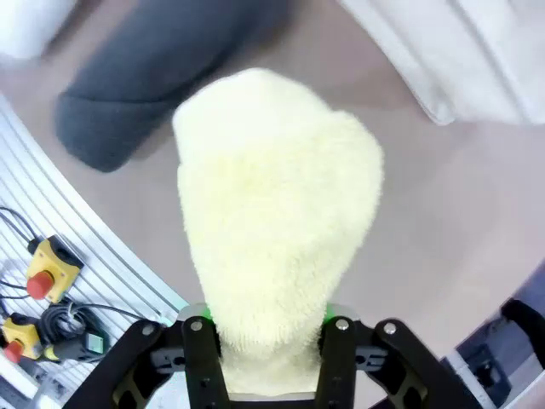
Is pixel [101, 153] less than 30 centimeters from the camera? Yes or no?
yes
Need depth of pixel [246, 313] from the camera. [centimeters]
10 centimeters
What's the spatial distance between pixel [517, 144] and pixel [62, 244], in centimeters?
68 centimeters
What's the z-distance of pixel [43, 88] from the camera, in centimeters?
23 centimeters
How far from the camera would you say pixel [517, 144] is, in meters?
0.29 meters
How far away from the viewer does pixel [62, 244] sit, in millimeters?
432 millimeters
